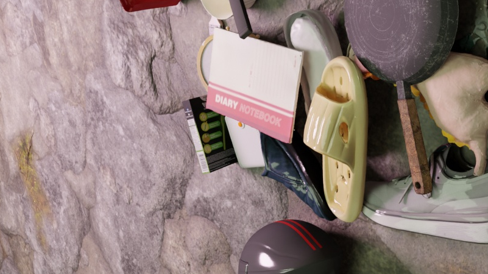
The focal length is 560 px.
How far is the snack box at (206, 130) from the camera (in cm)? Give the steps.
Edge pixels: (195, 97), (218, 169)
Real size parallel to the image plane ~ 15.2 cm
Size in the image = sqrt((218 - 195)**2 + (169 - 97)**2) = 76 px
Distance = focal length * real size / size in the image = 560 * 15.2 / 76 = 112.0 cm
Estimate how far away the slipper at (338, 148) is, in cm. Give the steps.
Edge pixels: (339, 56), (339, 218)
Real size parallel to the image plane ~ 24.0 cm
Size in the image = 218 - 56 = 162 px
Distance = focal length * real size / size in the image = 560 * 24.0 / 162 = 83.0 cm
